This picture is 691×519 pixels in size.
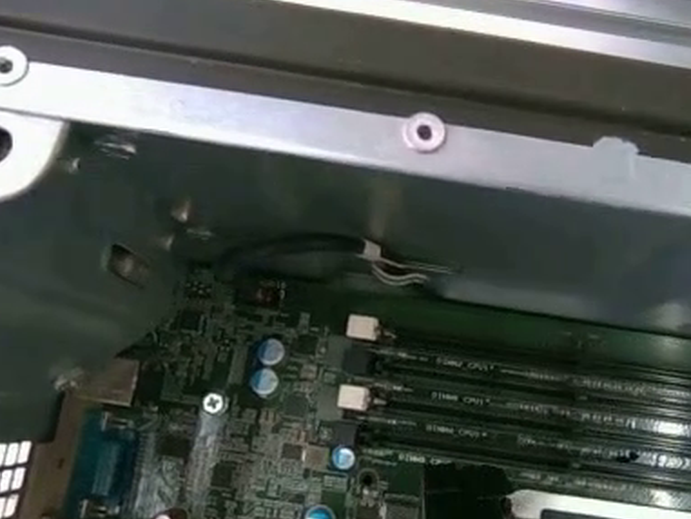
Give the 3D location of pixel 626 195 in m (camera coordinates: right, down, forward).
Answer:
(0.033, -0.008, 0.081)

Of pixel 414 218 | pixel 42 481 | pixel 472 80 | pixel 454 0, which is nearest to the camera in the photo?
pixel 472 80

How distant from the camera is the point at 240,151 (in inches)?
3.49

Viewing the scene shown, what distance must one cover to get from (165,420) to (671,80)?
0.18 m

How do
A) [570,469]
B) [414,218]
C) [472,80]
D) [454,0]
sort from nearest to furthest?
[472,80]
[414,218]
[570,469]
[454,0]

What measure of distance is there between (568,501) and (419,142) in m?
0.17

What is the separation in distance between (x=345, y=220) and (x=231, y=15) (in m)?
0.08

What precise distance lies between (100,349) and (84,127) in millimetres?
87

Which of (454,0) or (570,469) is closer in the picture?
(570,469)

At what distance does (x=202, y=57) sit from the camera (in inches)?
3.41

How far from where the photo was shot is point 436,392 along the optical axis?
0.730 feet

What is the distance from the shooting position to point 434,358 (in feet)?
0.74

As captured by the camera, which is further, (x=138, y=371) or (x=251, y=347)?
(x=251, y=347)

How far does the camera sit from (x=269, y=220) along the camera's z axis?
0.557 feet

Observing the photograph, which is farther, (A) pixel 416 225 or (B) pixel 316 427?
(B) pixel 316 427

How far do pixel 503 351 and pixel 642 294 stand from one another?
54mm

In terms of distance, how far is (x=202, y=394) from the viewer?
0.741 ft

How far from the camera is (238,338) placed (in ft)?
0.76

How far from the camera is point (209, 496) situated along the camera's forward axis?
22.1 cm

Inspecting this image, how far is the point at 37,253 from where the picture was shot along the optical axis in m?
0.12

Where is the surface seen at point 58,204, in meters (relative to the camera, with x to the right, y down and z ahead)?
(-0.045, -0.009, 0.117)

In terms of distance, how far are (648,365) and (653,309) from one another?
3.4cm

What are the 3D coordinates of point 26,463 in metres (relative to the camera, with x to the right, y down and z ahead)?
(-0.079, 0.051, 0.189)
